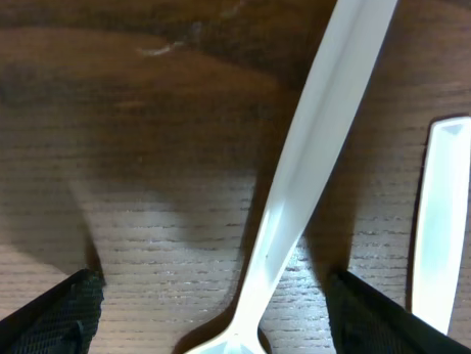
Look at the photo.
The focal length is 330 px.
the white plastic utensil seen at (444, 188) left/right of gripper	right
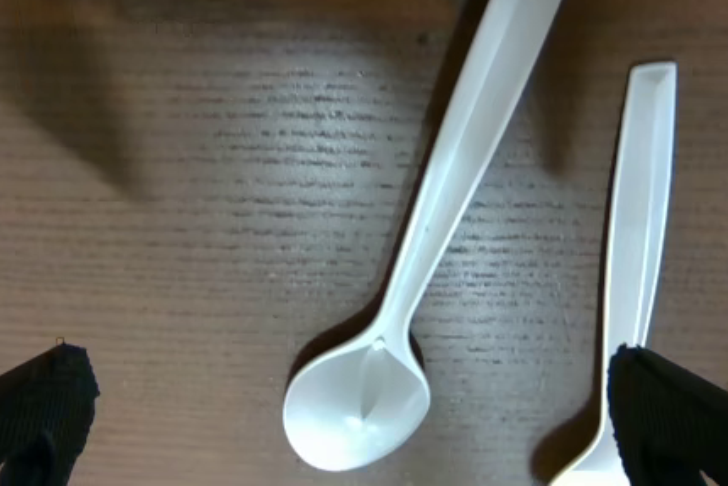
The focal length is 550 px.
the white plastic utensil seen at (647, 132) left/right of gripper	right
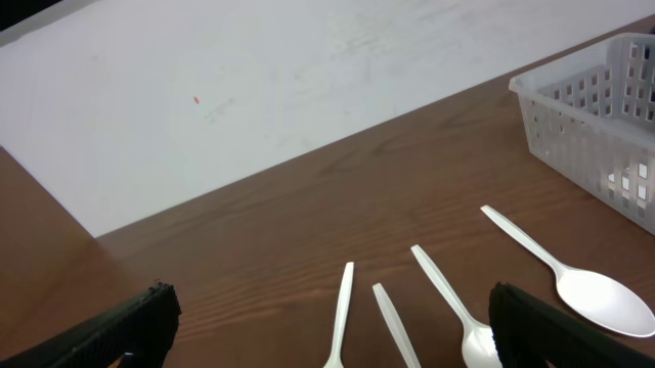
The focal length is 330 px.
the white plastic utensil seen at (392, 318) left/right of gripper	right
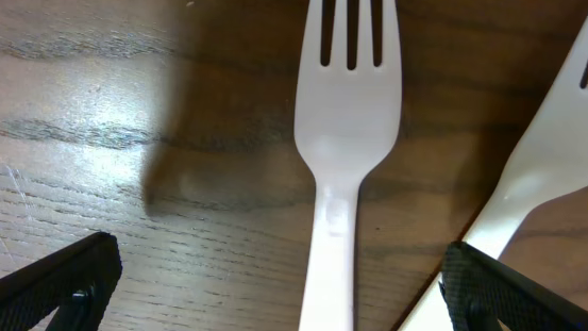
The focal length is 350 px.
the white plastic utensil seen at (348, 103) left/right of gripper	right
